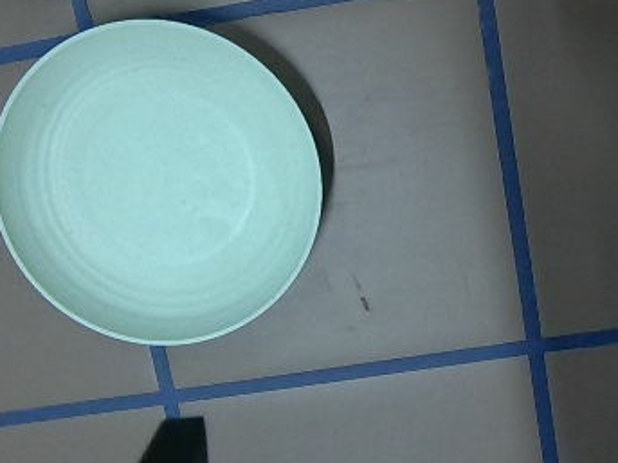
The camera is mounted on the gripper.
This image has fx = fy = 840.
how far till the fingertips are even with the pale green round plate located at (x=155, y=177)
Report lengths in millimeters. Number only.
Answer:
365
Is the pale green round plate located on the left relative to the gripper in this image? Yes or no?
Answer:
Yes
